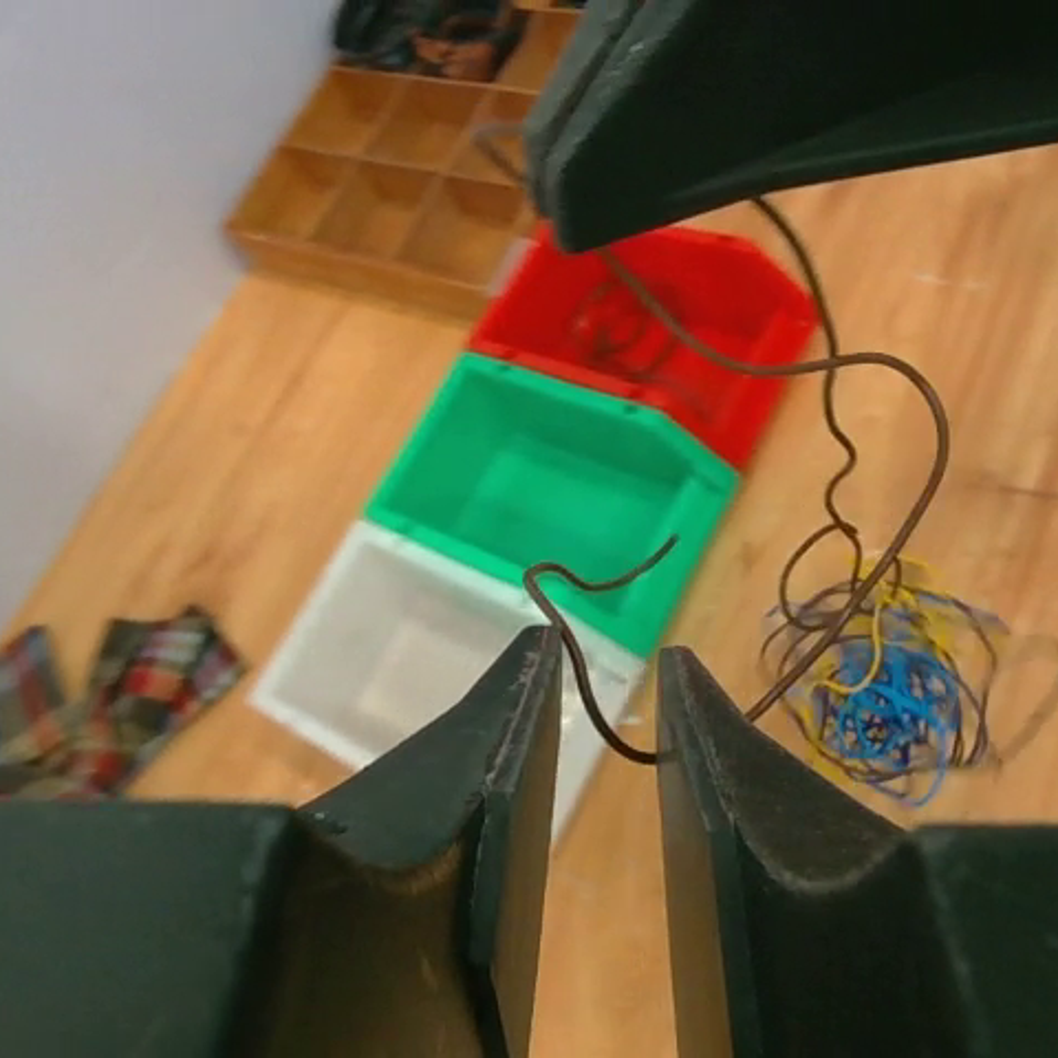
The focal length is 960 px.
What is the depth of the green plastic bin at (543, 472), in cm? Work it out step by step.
Physical span ≈ 18.3 cm
Opposite edges: (423, 421), (699, 559)
Span in the image = √((699 − 423)² + (559 − 421)²) = 309 px
Depth = focal length × physical span / span in the image = 960 × 18.3 / 309 = 56.9 cm
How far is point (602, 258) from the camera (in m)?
0.629
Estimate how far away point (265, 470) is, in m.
0.695
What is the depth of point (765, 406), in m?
0.567
